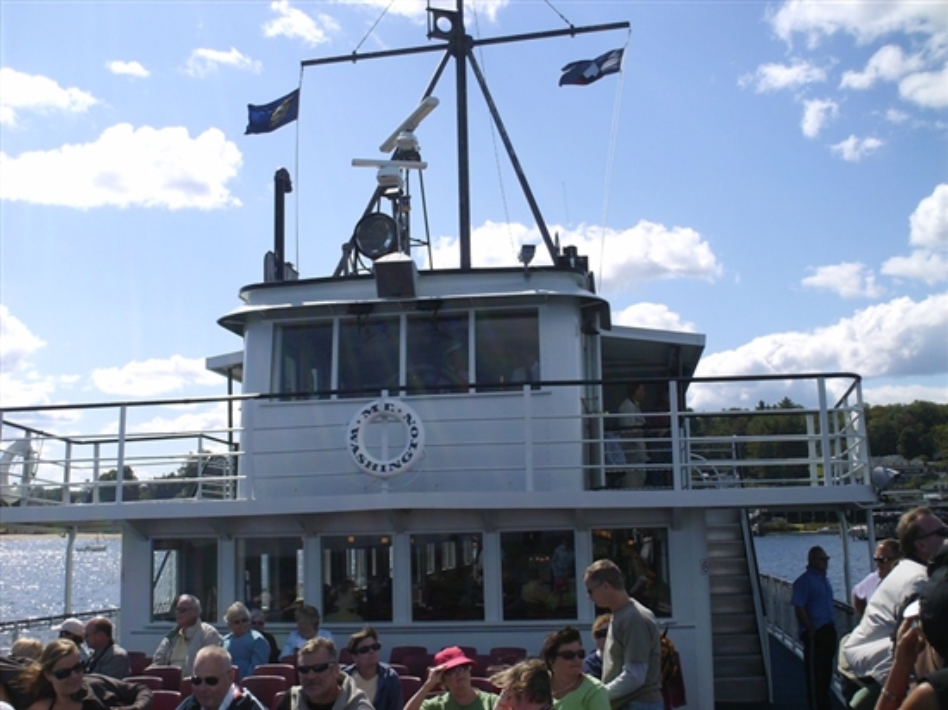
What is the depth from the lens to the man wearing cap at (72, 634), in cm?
826.6
